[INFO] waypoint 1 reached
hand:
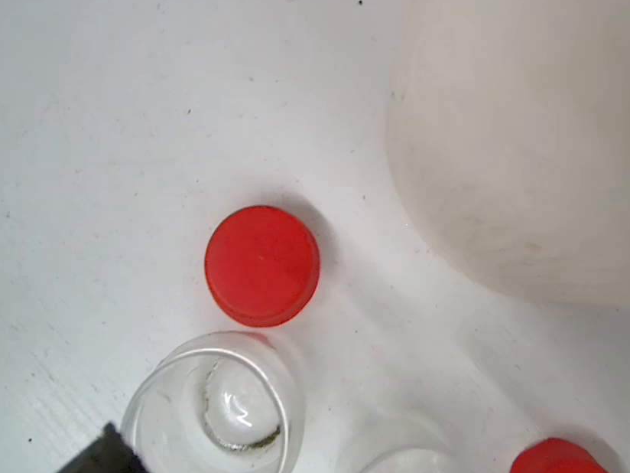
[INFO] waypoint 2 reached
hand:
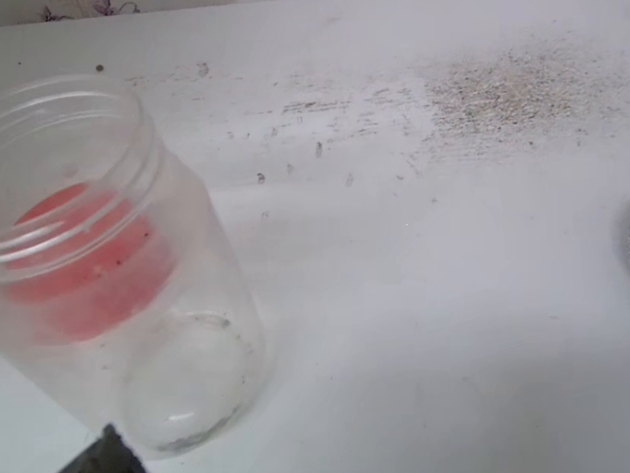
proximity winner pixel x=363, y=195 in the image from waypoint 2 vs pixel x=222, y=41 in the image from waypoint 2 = pixel x=363, y=195 in the image from waypoint 2
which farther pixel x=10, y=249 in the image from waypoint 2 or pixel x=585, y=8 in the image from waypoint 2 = pixel x=585, y=8 in the image from waypoint 2
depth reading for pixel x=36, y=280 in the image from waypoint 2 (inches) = 6
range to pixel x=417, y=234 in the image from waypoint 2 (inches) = 11
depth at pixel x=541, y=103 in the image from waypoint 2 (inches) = 12
